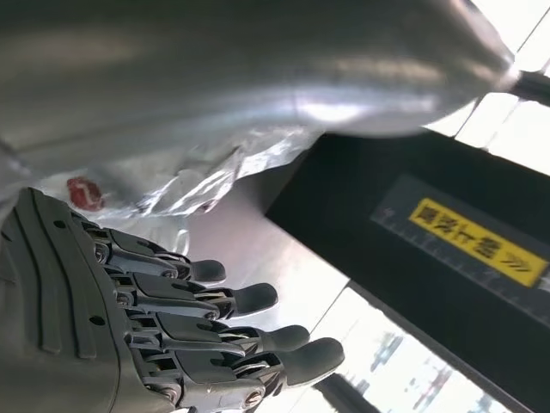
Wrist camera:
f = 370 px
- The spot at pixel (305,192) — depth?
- about 0.335 m
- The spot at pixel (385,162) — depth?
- about 0.313 m
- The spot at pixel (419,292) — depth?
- about 0.279 m
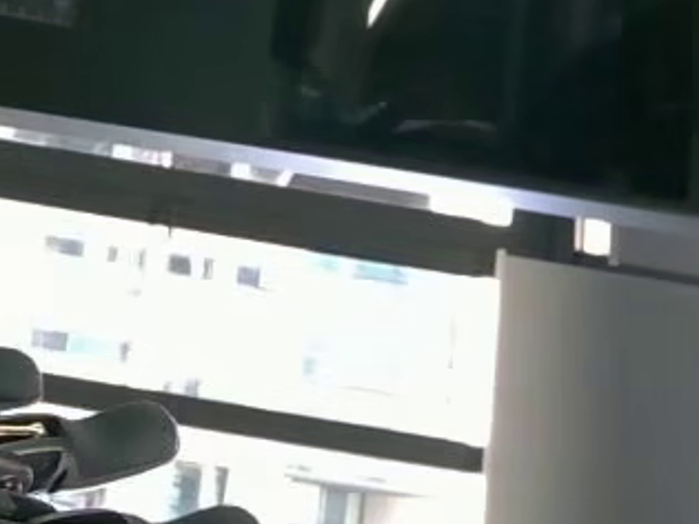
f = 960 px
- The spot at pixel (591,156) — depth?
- about 0.565 m
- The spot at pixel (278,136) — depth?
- about 0.513 m
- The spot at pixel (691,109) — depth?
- about 0.585 m
